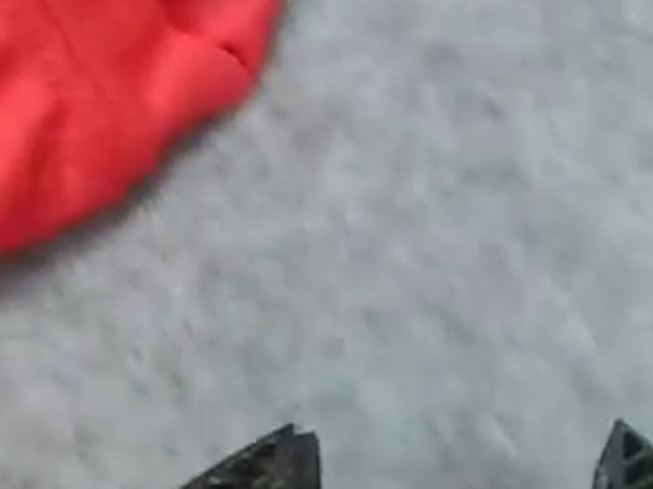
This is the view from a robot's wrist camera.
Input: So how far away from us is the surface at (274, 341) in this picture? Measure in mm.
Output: Approximately 158 millimeters
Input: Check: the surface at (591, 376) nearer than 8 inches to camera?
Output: Yes
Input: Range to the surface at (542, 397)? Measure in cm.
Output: Approximately 15 centimeters
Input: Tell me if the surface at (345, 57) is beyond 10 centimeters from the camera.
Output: Yes
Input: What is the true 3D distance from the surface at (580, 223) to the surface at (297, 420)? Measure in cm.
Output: Approximately 6 centimeters
